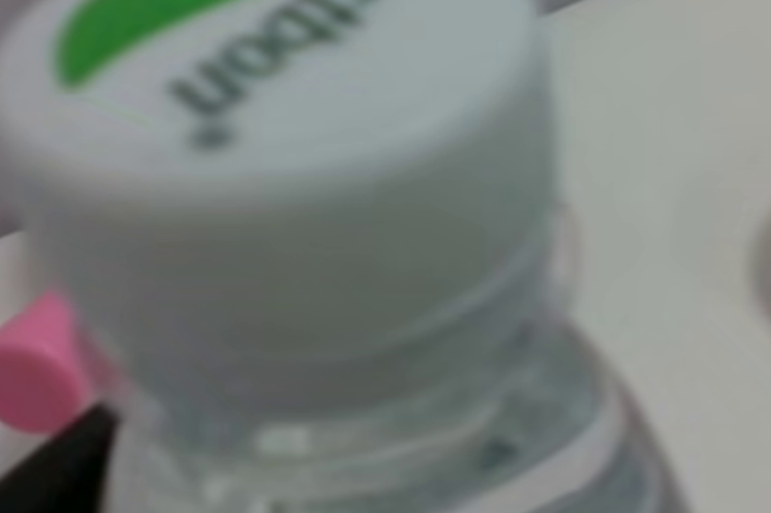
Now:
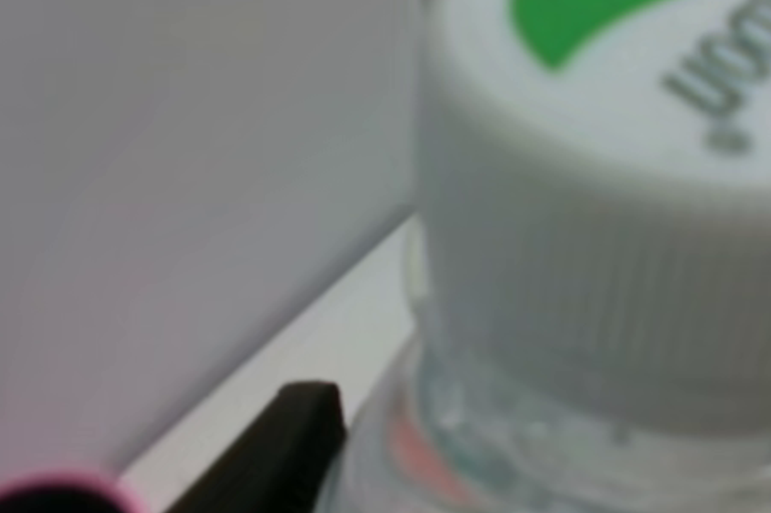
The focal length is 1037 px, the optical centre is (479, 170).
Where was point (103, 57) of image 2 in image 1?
out of view
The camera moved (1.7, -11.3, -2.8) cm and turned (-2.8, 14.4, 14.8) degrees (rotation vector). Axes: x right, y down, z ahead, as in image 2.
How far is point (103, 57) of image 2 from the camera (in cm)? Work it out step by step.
Match in image 1: out of view, so can't triangulate
Estimated depth ~ 36.0 cm
